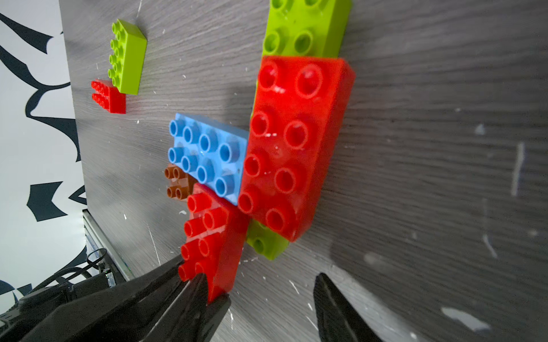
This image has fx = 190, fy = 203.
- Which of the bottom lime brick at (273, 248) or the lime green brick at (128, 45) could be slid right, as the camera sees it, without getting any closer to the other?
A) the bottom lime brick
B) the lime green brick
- A
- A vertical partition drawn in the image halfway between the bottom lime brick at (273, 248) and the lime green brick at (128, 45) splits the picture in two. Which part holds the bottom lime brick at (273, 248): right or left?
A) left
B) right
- B
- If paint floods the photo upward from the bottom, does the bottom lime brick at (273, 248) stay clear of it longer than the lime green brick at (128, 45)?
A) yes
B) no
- B
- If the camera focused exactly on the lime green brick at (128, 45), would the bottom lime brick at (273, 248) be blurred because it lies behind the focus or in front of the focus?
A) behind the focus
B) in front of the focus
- B
